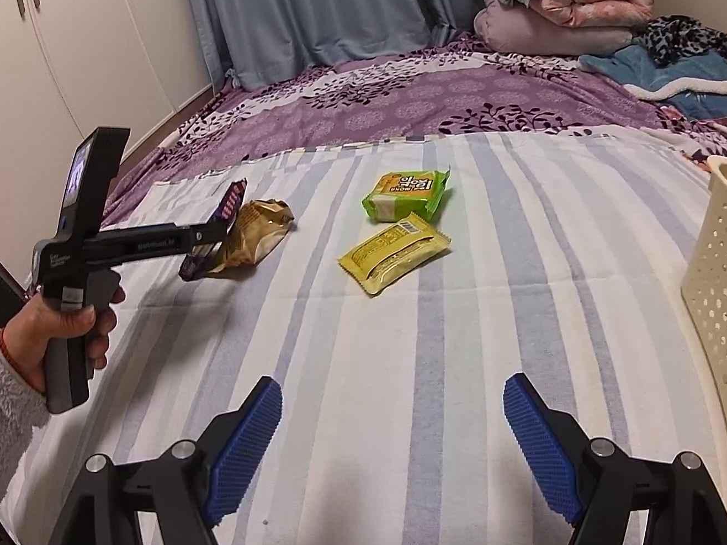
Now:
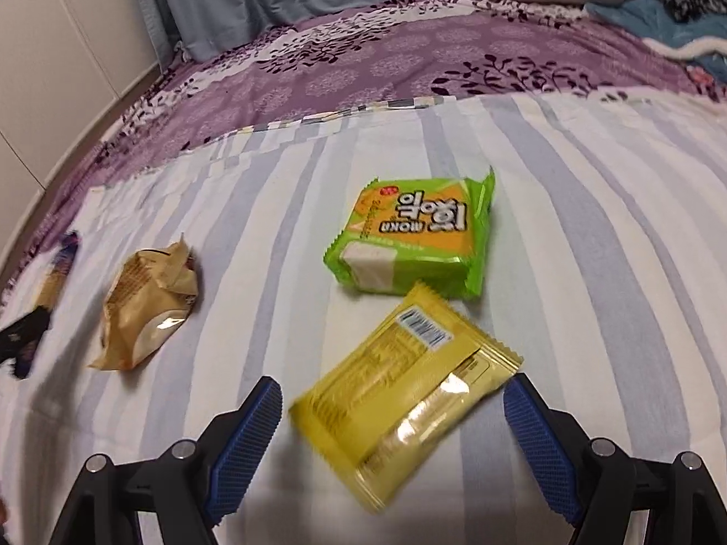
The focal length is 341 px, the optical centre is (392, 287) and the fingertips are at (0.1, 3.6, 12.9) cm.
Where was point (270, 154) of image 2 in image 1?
[322, 164]
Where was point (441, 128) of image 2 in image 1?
[435, 154]
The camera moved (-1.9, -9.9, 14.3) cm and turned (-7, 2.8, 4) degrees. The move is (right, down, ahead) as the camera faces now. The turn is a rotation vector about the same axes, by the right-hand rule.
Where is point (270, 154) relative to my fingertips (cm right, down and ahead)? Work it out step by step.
Same point in image 1: (322, 164)
Lens distortion: noticeable, but triangulation still works here
Corrected for the turn = (322, 164) rotated by (7, -2.8, -4) degrees = (290, 119)
Parallax in y = 119 - 154 = -35 px
Pixels from centre = 119 - 287 = -168 px
Depth = (focal length * move down - pixels from centre * move ahead) / parallax = (341 * (-9.9) - (-168) * 14.3) / (-35) = (-3375.9 - (-2402.4)) / (-35) = -973.5 / (-35) = 27.8 cm
Right of the camera ~ -11.1 cm
Down from the camera ~ -12.1 cm
Offset = (right, down, depth) - fingertips = (-11.1, -12.1, 27.8) - (0.1, 3.6, 12.9) = (-11.2, -15.7, 14.9) cm
Would the fingertips close on that exact spot? no
